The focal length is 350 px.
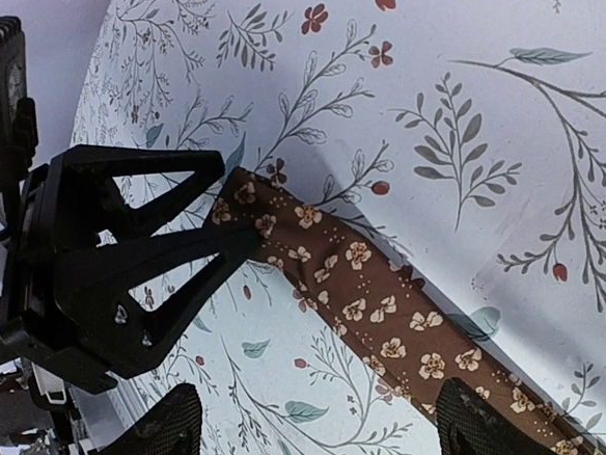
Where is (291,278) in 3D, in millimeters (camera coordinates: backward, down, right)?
(-165, 24, -6)

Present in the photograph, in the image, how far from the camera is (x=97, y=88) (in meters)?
0.373

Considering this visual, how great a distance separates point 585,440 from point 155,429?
0.464 ft

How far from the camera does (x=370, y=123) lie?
138 mm

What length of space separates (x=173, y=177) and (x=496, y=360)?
8.89 inches

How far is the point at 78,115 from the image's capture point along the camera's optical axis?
433 millimetres

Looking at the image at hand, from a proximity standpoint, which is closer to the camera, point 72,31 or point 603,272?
point 603,272

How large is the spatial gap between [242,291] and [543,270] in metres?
0.153

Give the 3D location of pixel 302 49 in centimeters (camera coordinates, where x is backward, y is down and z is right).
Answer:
(-15.8, -8.7, -0.1)

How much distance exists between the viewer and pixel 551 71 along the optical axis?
90mm

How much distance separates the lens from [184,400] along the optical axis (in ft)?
0.278

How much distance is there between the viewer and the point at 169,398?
81mm

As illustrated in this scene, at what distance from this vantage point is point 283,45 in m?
0.166

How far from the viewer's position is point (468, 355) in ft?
0.371

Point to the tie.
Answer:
[380, 308]

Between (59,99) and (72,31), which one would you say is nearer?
(72,31)

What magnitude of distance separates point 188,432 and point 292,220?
9.2 cm

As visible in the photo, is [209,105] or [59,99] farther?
[59,99]
